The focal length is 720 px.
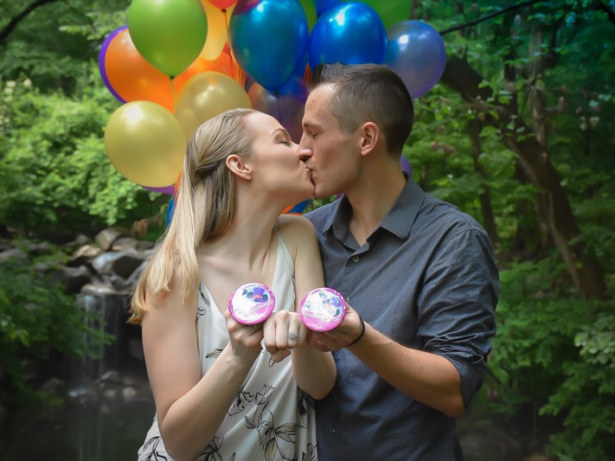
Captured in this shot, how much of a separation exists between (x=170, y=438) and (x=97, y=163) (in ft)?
29.9

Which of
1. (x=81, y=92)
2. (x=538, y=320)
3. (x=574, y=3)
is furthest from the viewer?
(x=81, y=92)

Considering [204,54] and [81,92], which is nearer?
[204,54]

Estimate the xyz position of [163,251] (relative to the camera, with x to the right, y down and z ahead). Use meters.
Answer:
(-0.33, 0.05, 1.69)

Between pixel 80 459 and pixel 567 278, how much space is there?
480 cm

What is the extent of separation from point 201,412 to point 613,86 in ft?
17.0

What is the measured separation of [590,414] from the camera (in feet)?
18.3

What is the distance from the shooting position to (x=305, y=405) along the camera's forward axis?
5.70 feet

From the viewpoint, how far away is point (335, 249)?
73.8 inches

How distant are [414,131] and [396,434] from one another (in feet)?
15.4

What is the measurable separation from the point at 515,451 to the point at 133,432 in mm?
3823

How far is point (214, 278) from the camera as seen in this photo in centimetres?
169

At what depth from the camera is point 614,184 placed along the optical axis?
5.49 metres

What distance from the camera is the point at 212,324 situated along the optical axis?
5.42ft

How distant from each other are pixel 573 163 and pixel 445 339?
492 cm

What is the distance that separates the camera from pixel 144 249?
10.7 m

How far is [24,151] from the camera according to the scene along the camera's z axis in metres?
10.2

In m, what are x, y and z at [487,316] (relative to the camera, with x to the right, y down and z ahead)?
(0.41, 0.20, 1.65)

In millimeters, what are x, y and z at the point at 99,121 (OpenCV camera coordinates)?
(-3111, -1627, 10802)

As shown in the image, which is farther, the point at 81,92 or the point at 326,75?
the point at 81,92

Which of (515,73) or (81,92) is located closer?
(515,73)

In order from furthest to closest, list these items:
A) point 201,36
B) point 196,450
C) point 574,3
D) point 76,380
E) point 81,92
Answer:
point 81,92
point 76,380
point 574,3
point 201,36
point 196,450

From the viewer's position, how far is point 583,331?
5.30 m
